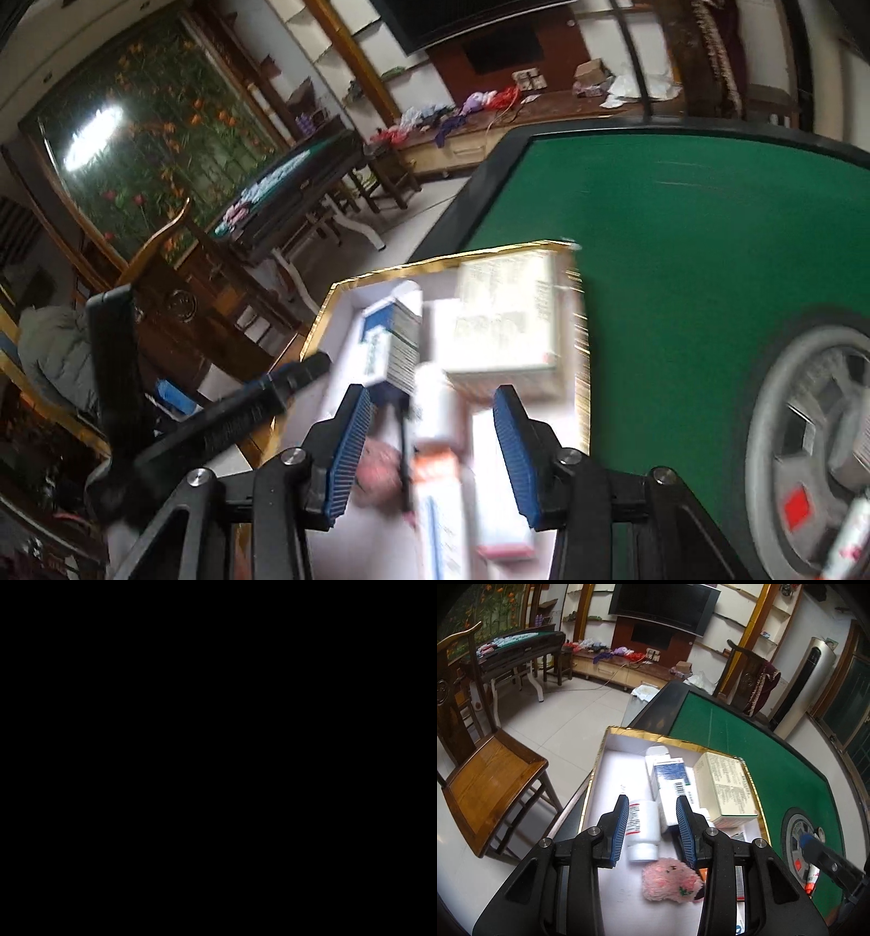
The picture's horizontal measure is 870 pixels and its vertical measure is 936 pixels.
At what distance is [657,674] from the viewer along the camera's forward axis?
1663 millimetres

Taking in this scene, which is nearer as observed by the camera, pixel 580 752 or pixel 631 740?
pixel 631 740

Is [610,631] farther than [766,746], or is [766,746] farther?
[610,631]

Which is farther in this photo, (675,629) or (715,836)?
(675,629)

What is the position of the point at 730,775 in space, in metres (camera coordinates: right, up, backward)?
(0.110, -0.020, -0.215)

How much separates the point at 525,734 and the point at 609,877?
4.750 ft

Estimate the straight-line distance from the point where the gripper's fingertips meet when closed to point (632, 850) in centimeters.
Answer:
4.8

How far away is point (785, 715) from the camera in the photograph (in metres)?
1.38

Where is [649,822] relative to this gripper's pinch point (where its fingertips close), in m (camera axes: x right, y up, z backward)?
(-0.001, -0.021, -0.015)

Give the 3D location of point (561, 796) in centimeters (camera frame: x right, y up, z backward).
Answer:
(-55.3, -21.5, -90.0)

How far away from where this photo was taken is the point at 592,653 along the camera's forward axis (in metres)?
1.72

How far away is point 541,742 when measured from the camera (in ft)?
3.61

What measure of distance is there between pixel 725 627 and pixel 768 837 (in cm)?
212.8

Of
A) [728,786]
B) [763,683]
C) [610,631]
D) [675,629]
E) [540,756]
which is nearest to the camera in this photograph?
[728,786]

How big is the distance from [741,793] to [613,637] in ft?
8.00

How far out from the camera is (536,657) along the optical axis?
884 mm

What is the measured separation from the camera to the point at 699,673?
5.647ft

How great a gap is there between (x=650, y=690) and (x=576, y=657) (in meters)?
1.32

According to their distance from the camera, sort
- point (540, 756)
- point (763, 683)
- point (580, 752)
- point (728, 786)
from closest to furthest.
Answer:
point (728, 786)
point (540, 756)
point (763, 683)
point (580, 752)

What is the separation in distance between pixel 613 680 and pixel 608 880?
2033 millimetres

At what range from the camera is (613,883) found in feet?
0.41

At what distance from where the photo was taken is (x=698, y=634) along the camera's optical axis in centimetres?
142.5

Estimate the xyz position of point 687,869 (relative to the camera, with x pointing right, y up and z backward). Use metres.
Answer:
(0.034, -0.103, -0.132)

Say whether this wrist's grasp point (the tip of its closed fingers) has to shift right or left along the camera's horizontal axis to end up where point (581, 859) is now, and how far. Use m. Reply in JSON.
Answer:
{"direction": "left", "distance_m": 0.029}

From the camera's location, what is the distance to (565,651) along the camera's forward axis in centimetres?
125.2

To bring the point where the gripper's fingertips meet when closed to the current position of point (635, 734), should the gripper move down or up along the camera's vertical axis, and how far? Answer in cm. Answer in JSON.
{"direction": "up", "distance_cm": 7.0}

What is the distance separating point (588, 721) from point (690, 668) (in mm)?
1338
